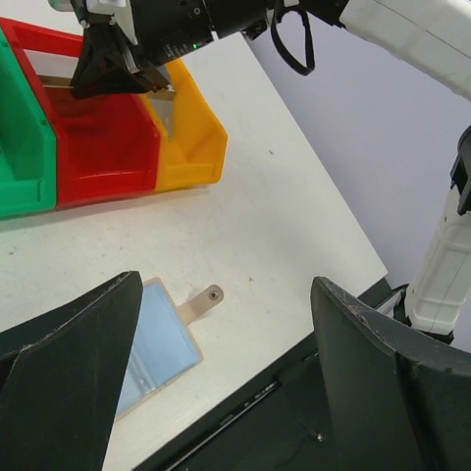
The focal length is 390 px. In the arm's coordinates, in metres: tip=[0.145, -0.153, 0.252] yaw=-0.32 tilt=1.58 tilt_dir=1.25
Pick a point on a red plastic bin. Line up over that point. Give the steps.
Red plastic bin: at (107, 134)
Going straight down, the gripper lands at: (32, 414)
Gap right in the image: about -0.026 m (as if seen from straight overhead; perspective puts the point's pixel right of the landing spot)
Gap up in the image: about 0.310 m
Image right, in the arm's axes = (cos(yaw), sin(yaw)) = (cos(-0.32), sin(-0.32)) = (0.949, -0.315)
Image up, in the arm's axes = (-sin(yaw), cos(yaw)) = (0.315, 0.949)
Move = gap right * image right + gap up * image up = -0.026 * (0.949, -0.315) + 0.310 * (0.315, 0.949) = (0.073, 0.302) m
Target = tip + move = (0.145, -0.153) + (0.073, 0.302) = (0.218, 0.149) m
Distance to move = sqrt(0.073^2 + 0.302^2) = 0.311 m
Lined up already (within 0.02 m)? 0.311 >= 0.02, so no
